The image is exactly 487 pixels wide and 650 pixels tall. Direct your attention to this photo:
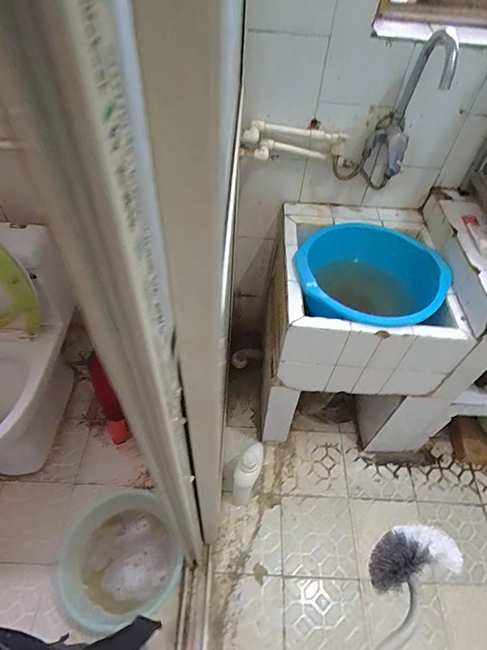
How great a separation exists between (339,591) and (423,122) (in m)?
1.498

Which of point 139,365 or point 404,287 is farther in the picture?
point 404,287

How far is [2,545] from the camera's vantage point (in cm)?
131.1

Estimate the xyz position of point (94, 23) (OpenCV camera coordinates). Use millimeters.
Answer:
(-58, -118, 150)

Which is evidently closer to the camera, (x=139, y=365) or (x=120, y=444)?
(x=139, y=365)

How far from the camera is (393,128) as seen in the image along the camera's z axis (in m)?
1.052

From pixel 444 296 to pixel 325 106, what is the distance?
0.620 m

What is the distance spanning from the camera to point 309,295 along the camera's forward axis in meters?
1.037

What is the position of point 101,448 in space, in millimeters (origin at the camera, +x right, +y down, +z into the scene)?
(-584, 509, 1562)

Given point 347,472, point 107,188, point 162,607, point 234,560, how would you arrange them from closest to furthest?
1. point 107,188
2. point 162,607
3. point 234,560
4. point 347,472

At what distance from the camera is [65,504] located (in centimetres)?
139.4

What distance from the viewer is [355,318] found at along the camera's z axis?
99.0 centimetres

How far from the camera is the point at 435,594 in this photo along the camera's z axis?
51.94 inches

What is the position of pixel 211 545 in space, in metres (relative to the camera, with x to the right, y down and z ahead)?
(-0.114, 0.778, 1.338)

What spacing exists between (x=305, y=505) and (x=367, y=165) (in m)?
1.229

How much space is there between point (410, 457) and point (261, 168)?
1.288 meters

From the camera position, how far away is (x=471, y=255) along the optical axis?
1.027m

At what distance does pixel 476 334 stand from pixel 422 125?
59.8 cm

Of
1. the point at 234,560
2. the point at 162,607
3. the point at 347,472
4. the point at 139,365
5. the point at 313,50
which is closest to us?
the point at 139,365

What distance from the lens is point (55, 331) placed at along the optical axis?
1369 mm

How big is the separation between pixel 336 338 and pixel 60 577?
3.929ft

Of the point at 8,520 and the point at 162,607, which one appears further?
the point at 8,520

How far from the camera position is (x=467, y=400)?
4.155ft
